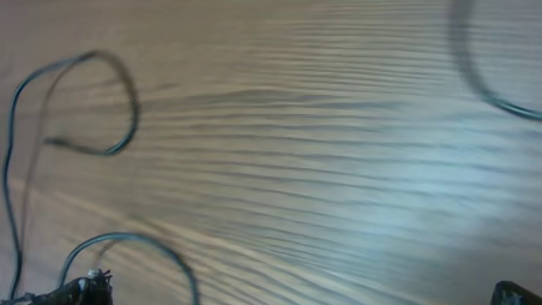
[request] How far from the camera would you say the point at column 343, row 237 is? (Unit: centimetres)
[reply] 25.9 centimetres.
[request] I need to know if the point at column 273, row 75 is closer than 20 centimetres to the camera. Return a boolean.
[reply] false
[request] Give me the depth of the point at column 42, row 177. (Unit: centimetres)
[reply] Somewhere near 42.5 centimetres.
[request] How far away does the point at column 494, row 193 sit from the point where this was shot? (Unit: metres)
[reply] The depth is 0.218 metres.
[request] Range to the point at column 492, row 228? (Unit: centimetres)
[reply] About 21.6 centimetres from the camera.
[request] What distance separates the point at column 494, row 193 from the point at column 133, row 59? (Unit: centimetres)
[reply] About 32.9 centimetres apart.
